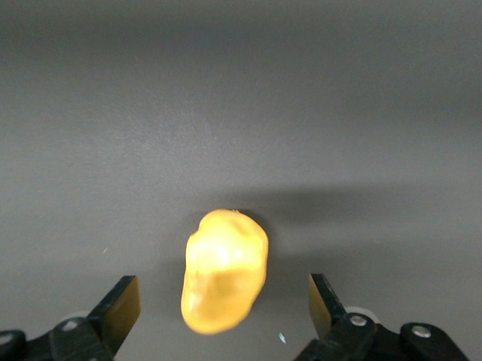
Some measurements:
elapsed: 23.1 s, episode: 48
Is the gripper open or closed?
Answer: The gripper is open.
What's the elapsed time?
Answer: 23.1 s
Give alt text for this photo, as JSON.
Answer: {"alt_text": "A lumpy yellow object on a plain grey surface, between two dark gripper fingers"}
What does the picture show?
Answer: A shiny, lumpy yellow object rests on a grey surface, with the two black fingers of a gripper reaching in from the bottom corners.
I need to point straight at the potato at pixel (224, 270). How much left/right, how much up/down (cm)?
Answer: left by 0.3, up by 0.0
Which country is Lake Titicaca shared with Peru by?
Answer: Bolivia
